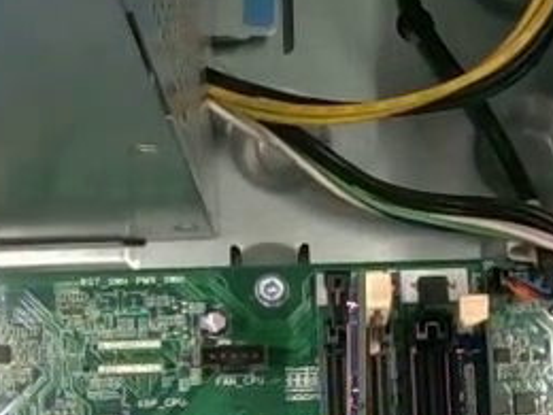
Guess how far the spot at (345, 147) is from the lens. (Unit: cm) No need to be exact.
22
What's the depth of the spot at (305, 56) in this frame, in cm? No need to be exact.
23
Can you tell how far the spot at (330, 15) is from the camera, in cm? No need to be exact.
23
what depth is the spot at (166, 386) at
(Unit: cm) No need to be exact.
20
